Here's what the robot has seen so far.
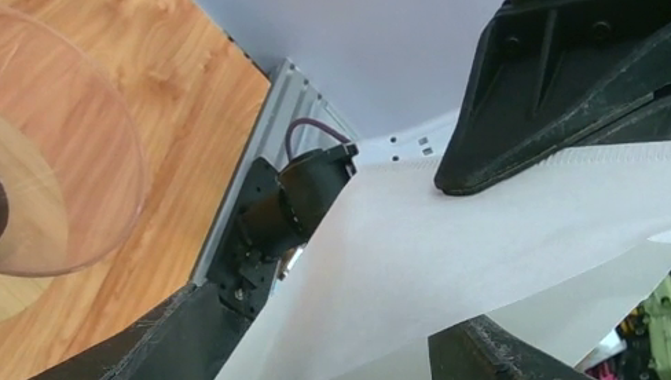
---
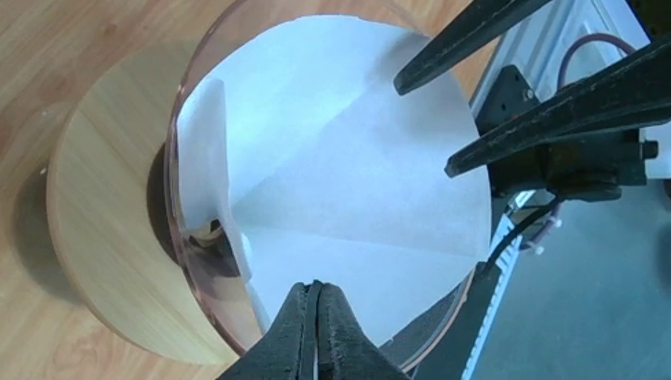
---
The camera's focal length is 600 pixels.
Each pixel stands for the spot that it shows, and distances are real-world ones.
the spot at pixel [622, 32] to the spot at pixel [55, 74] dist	687 mm.
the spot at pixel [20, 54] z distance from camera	311 mm.
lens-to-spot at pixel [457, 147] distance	199 mm.
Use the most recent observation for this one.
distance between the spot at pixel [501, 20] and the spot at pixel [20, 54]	258 mm.
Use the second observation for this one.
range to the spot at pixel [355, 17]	163 mm.
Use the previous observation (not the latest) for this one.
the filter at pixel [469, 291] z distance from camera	134 mm.
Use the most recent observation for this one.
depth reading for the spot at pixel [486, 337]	532 mm.
